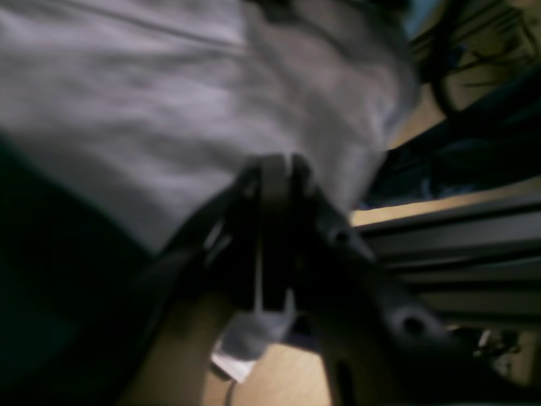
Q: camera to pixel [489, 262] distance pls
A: Pixel [489, 262] sits about 0.208 m away.
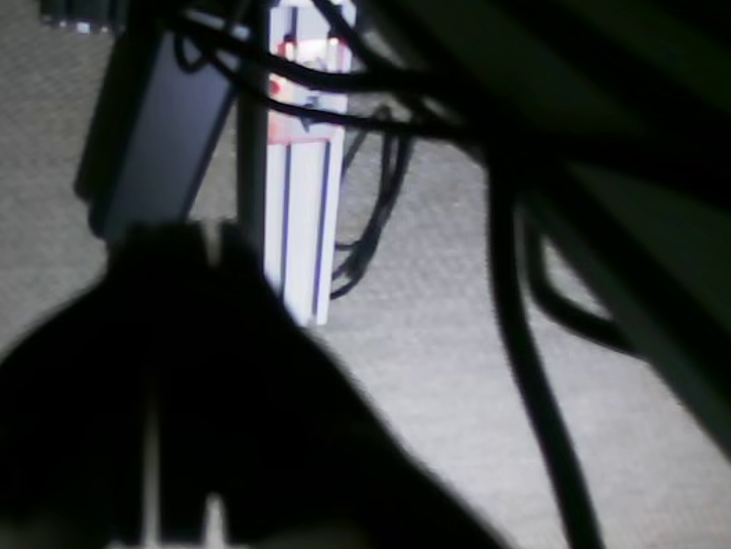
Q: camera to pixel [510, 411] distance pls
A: Pixel [510, 411] sits about 0.991 m away.
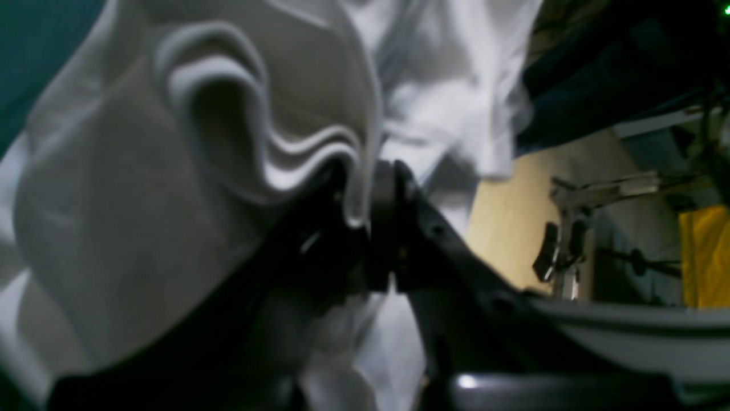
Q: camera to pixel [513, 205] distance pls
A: Pixel [513, 205] sits about 1.733 m away.
